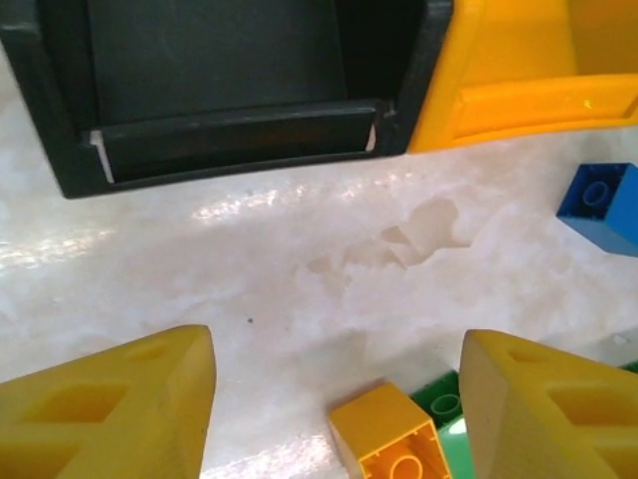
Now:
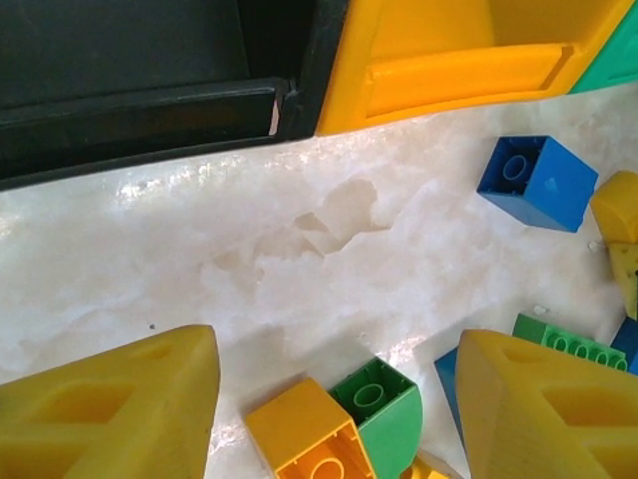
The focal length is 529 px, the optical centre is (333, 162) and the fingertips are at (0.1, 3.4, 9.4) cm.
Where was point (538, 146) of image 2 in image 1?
[619, 172]
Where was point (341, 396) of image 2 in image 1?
[420, 402]
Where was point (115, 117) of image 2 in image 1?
[239, 127]
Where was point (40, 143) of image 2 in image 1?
[175, 149]
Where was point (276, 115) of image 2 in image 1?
[373, 133]
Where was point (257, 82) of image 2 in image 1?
[360, 102]
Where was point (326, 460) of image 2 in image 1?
[405, 457]
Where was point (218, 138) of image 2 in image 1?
[321, 151]
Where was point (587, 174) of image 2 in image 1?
out of view
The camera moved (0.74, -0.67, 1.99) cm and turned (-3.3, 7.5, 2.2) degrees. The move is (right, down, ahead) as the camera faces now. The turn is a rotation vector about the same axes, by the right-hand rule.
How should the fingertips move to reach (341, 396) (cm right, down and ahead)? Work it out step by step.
Same point in image 1: (420, 402)
Lens distortion: small
Corrected for the turn = (420, 402) rotated by (3.3, -7.5, -2.2) degrees = (357, 361)
Shift in y = 361 - 396 = -35 px
Pixels from centre = 361 - 162 = 199 px
Depth = (focal length * move down - pixels from centre * move ahead) / shift = (529 * (-0.67) - 199 * 1.99) / (-35) = (-354.43 - 396.01) / (-35) = -750.44 / (-35) = 21.4 cm
Right of the camera = (x - centre x) * depth / focal length = (341 - 333) * 21.4 / 529 = 0.3 cm
Down from the camera = (y - centre y) * depth / focal length = (396 - 162) * 21.4 / 529 = 9.5 cm
From the fingertips = (right, down, depth) - fingertips = (0.3, 9.5, 21.4) - (0.1, 3.4, 9.4) = (0.2, 6.1, 12.0) cm
Would the fingertips close on that exact spot? no
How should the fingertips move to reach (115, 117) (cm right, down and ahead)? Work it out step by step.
Same point in image 1: (239, 127)
Lens distortion: small
Corrected for the turn = (239, 127) rotated by (3.3, -7.5, -2.2) degrees = (163, 100)
Shift in x = 163 - 115 = 48 px
Pixels from centre = 163 - 333 = -170 px
Depth = (focal length * move right - pixels from centre * move ahead) / shift = (529 * 0.74 - (-170) * 1.99) / 48 = (391.46 - (-338.3)) / 48 = 729.76 / 48 = 15.2 cm
Right of the camera = (x - centre x) * depth / focal length = (115 - 333) * 15.2 / 529 = -6.3 cm
Down from the camera = (y - centre y) * depth / focal length = (117 - 162) * 15.2 / 529 = -1.3 cm
From the fingertips = (right, down, depth) - fingertips = (-6.3, -1.3, 15.2) - (0.1, 3.4, 9.4) = (-6.4, -4.7, 5.8) cm
Would the fingertips close on that exact spot? no
